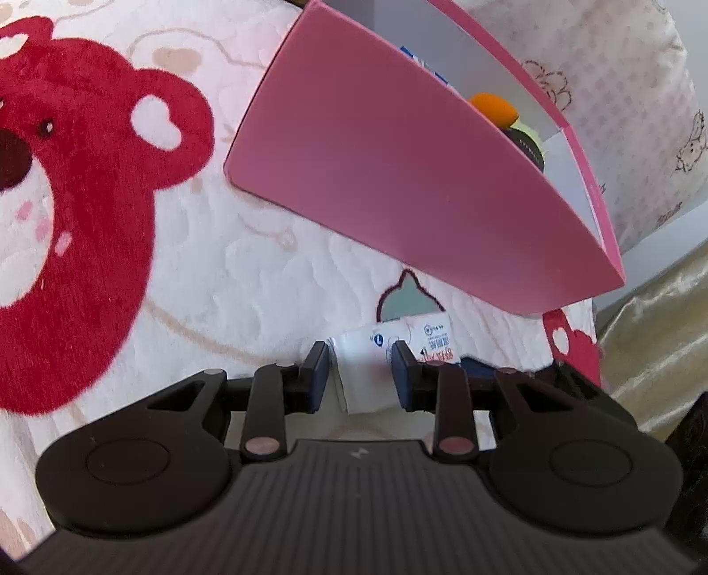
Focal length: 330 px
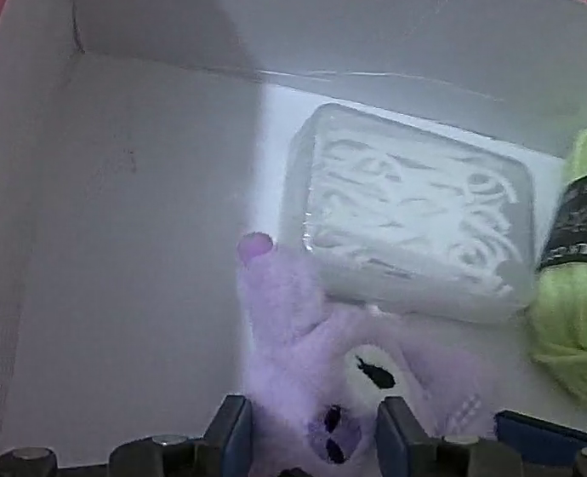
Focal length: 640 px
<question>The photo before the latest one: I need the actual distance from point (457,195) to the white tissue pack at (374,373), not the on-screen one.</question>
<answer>9.5 centimetres</answer>
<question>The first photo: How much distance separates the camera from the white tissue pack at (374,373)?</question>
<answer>15.4 centimetres</answer>
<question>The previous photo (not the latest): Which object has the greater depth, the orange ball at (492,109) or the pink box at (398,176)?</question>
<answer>the orange ball</answer>
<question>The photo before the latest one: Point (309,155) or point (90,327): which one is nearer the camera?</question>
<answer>point (90,327)</answer>
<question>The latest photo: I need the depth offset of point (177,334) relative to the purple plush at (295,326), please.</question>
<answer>3.7 centimetres</answer>
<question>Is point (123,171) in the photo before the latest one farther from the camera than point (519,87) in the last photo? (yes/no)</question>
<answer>no</answer>
